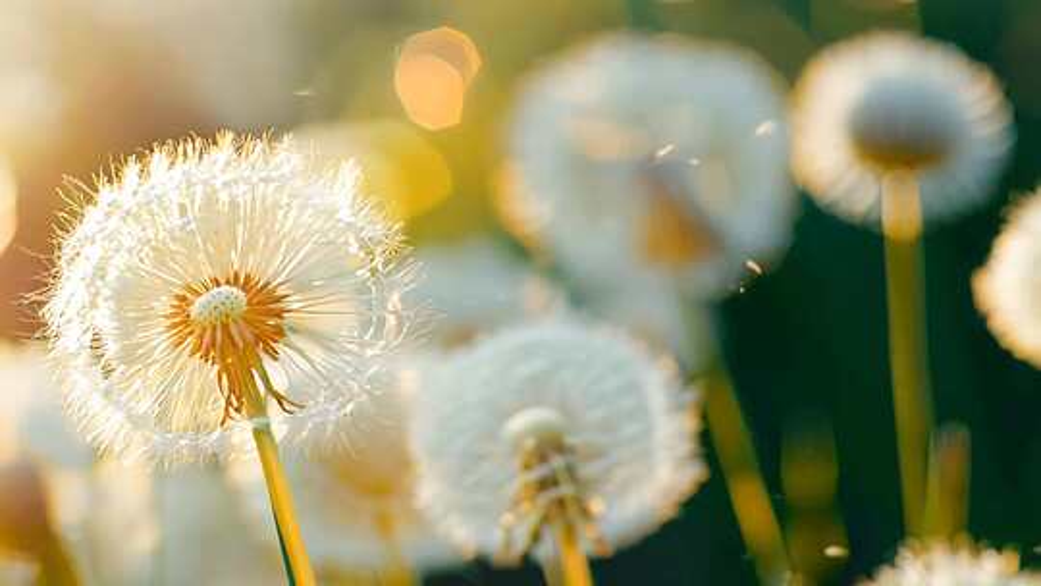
[request] Quick check: the blurred dandelion at (905, 180) wider than 7.1 centimetres?
[reply] no
[request] narrower than 7 centimetres, the white dandelion puffball at (222, 301)?
[reply] yes
[request] Which one's nearer, the white dandelion puffball at (222, 301) or the dandelion stem at (907, 340)?
[reply] the white dandelion puffball
